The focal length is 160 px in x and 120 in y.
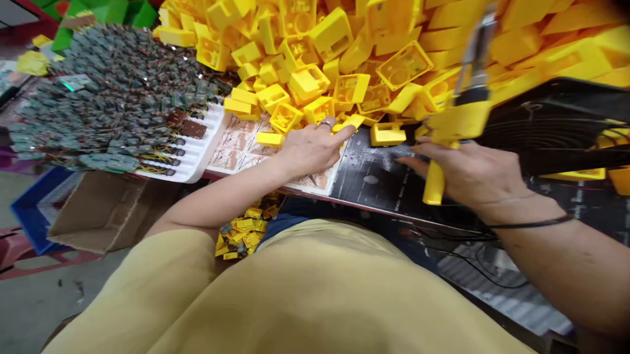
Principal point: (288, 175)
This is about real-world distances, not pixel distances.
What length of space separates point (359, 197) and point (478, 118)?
0.172 meters

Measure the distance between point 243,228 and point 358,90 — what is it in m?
0.485

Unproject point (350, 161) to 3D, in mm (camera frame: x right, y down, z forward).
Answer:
(106, -33, 269)

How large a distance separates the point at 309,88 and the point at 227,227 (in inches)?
18.76

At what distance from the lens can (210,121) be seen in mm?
310

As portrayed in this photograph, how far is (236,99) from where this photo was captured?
10.28 inches

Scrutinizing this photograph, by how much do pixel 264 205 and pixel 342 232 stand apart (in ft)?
1.003

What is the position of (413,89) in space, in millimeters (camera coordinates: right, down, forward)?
(162, -149, 203)

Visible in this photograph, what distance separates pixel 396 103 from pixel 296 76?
148 millimetres

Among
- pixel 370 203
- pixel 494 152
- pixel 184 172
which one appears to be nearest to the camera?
pixel 494 152

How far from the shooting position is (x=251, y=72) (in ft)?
0.822

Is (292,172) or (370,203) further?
(370,203)

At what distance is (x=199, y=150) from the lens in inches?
11.48

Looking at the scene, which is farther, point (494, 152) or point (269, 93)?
point (269, 93)

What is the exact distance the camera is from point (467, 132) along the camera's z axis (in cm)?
13.1

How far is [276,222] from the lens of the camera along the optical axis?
41.6 centimetres

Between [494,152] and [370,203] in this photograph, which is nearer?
[494,152]

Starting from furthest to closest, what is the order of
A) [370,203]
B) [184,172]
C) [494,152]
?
[184,172] > [370,203] > [494,152]

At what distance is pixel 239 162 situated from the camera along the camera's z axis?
0.304m

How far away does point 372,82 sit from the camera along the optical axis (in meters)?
0.240

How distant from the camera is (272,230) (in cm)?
42.3

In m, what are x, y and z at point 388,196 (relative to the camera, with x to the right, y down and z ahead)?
(0.157, 0.042, 0.247)

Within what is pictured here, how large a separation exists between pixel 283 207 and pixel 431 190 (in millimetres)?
348
